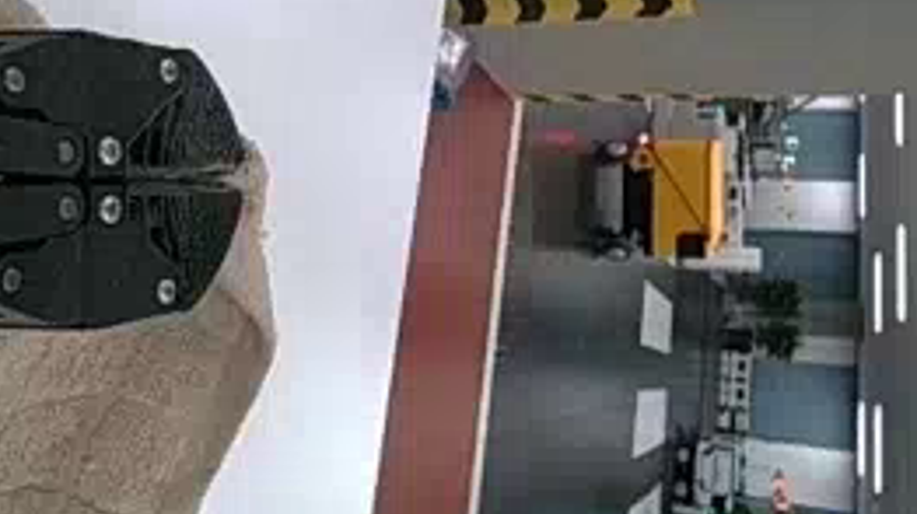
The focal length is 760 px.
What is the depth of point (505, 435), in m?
3.30
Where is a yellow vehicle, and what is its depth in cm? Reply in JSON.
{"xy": [659, 176], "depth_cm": 463.9}
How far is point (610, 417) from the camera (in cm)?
535.3
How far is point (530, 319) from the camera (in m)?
3.57
